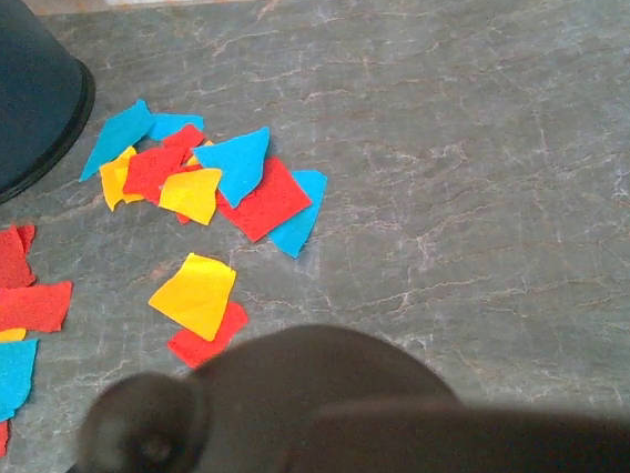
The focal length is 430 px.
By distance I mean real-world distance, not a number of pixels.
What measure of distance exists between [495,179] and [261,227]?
0.603 feet

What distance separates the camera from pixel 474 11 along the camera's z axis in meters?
0.41

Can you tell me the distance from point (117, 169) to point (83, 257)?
8.9 centimetres

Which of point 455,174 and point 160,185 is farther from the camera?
point 160,185

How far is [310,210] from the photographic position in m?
0.34

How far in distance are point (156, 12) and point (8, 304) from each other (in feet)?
1.23

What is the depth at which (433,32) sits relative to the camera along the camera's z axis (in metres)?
0.41

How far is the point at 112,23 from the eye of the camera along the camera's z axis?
0.55 meters

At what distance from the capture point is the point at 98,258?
0.37 metres

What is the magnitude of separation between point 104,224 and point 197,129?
0.12m

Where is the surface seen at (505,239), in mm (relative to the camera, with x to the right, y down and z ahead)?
(133, 2, 298)

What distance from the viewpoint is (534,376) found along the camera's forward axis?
253mm

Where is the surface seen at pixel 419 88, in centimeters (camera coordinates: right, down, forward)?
(9.3, -13.2, 38.2)

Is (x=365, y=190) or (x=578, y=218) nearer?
(x=578, y=218)

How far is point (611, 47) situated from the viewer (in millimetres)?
355

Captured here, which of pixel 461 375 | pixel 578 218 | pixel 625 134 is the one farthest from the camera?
pixel 625 134

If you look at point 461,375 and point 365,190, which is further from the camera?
point 365,190

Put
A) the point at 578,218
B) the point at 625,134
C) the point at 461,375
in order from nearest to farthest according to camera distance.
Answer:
the point at 461,375 → the point at 578,218 → the point at 625,134

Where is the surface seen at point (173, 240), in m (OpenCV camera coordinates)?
(-0.117, 0.003, 0.364)

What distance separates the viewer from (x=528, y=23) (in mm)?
389

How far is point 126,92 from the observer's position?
473 millimetres

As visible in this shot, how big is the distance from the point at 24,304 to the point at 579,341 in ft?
1.37

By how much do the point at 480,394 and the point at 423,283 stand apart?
79 millimetres
